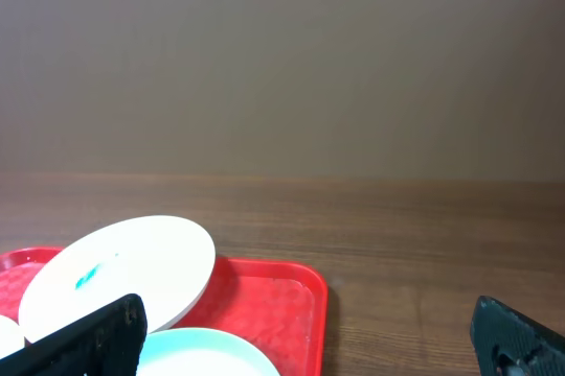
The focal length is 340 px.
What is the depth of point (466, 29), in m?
0.492
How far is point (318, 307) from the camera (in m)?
0.330
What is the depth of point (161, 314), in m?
0.329
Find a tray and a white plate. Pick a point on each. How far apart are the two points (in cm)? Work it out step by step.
Tray: pixel (264, 301), depth: about 35.1 cm
White plate: pixel (145, 256), depth: about 40.6 cm
Offset in the image plane: about 15.3 cm
Depth offset = 40.6 - 35.1 = 5.5 cm
Distance = sqrt(offset in the image plane^2 + depth offset^2) = sqrt(15.3^2 + 5.5^2) = 16.3 cm
